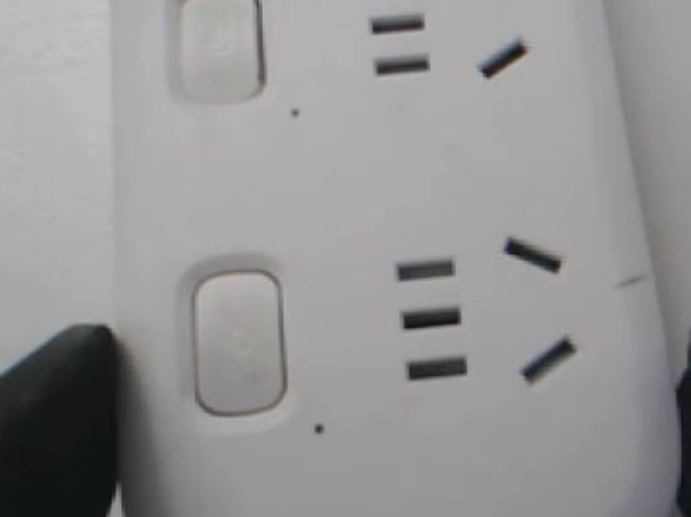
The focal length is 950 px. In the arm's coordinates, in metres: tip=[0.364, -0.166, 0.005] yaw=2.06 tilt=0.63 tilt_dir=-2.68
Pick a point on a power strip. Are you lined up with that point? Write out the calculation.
Power strip: at (400, 492)
Spot straight below the gripper: (409, 432)
Gap right in the picture ≈ -0.001 m
Gap up in the picture ≈ -0.006 m
Picture right, in the arm's axes = (cos(yaw), sin(yaw)) = (cos(2.06), sin(2.06)) = (-0.470, 0.883)
Picture up, in the arm's axes = (-sin(yaw), cos(yaw)) = (-0.883, -0.470)
Move = gap right × picture right + gap up × picture up = -0.001 × (-0.470, 0.883) + (-0.006) × (-0.883, -0.470) = (0.006, 0.002) m
New position = tip + move = (0.364, -0.166) + (0.006, 0.002) = (0.370, -0.164) m
Distance to move = √(0.006² + 0.002²) = 0.006 m
Lined up (within 0.02 m)? 0.006 < 0.02, so yes
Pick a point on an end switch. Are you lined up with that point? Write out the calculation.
End switch: at (240, 336)
Spot straight below the gripper: (409, 432)
Gap right in the picture ≈ -0.020 m
Gap up in the picture ≈ 0.012 m
Picture right, in the arm's axes = (cos(yaw), sin(yaw)) = (cos(2.06), sin(2.06)) = (-0.470, 0.883)
Picture up, in the arm's axes = (-sin(yaw), cos(yaw)) = (-0.883, -0.470)
Move = gap right × picture right + gap up × picture up = -0.020 × (-0.470, 0.883) + 0.012 × (-0.883, -0.470) = (-0.001, -0.023) m
New position = tip + move = (0.364, -0.166) + (-0.001, -0.023) = (0.363, -0.189) m
Distance to move = √((-0.001)² + (-0.023)²) = 0.023 m
Lined up (within 0.02 m)? 0.023 ≥ 0.02, so no
